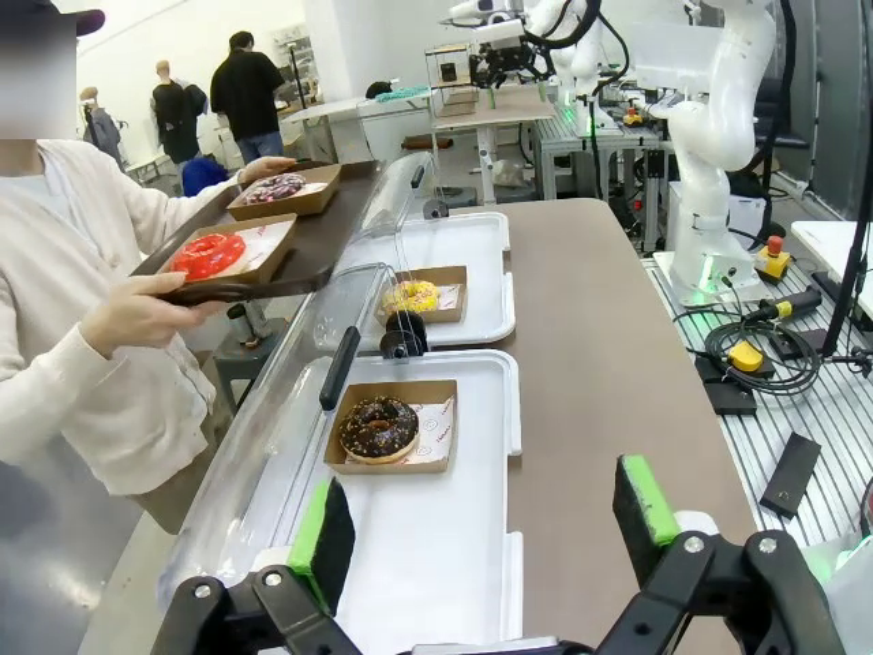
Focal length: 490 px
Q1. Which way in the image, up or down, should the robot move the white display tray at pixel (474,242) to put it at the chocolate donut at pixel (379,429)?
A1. down

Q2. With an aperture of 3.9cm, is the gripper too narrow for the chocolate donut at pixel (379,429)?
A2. yes

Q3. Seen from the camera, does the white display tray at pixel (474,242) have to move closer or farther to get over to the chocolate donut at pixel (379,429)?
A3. closer

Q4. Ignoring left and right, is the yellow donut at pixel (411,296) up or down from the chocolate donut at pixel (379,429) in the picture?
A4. up

